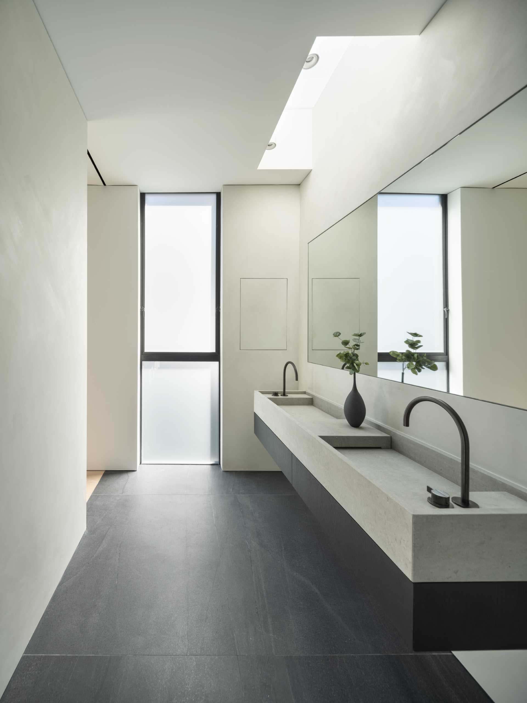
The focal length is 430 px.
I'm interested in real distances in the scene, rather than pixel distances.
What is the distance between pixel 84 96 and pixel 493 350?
8.75 feet

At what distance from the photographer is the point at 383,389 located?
7.90ft

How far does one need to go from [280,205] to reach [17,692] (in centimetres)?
399

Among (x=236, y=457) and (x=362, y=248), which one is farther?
(x=236, y=457)

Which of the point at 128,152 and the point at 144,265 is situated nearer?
the point at 128,152

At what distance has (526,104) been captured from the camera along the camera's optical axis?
131 centimetres

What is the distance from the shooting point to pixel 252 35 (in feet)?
6.96

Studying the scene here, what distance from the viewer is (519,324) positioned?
130cm

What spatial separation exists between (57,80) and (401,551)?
2657 mm

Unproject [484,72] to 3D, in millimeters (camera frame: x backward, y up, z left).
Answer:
(-1542, 988, -784)

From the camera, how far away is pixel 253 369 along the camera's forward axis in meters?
4.34

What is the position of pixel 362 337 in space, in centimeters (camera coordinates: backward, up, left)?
(-256, 8, -58)

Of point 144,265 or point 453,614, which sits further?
point 144,265

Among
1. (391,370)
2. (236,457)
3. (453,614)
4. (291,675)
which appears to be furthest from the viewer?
(236,457)

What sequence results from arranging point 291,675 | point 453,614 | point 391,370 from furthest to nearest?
1. point 391,370
2. point 291,675
3. point 453,614

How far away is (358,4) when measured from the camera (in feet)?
6.32

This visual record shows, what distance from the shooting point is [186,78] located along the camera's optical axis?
246 centimetres

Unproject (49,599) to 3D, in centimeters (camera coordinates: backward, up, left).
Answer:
(-216, -123, 106)

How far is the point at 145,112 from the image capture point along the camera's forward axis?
9.30 feet

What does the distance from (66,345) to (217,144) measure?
1952 millimetres

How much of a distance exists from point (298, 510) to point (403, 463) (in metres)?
1.57

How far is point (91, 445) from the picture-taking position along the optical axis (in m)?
4.31

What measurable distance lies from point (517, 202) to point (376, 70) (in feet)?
5.27
